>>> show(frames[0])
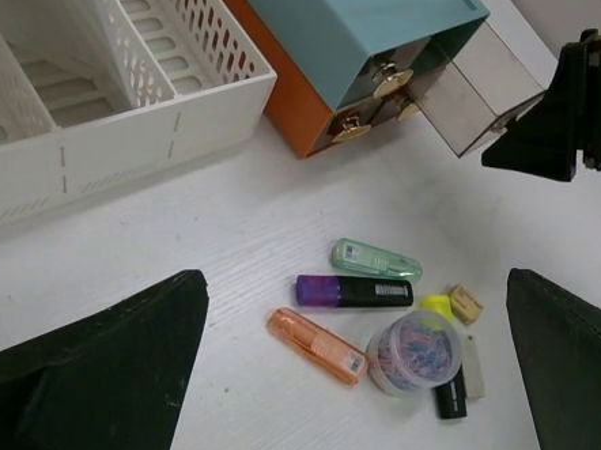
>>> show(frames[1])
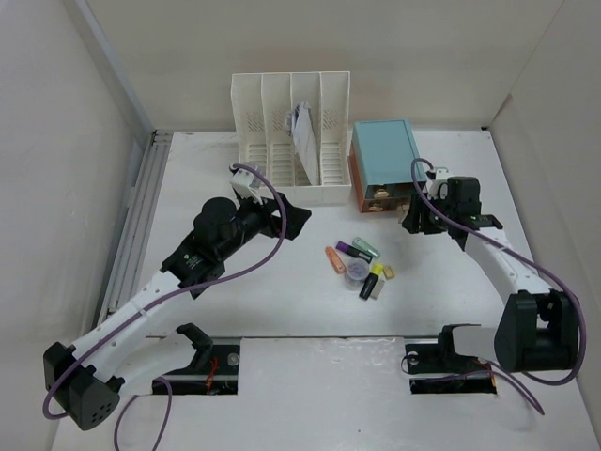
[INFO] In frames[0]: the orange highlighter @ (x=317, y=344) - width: 26 mm
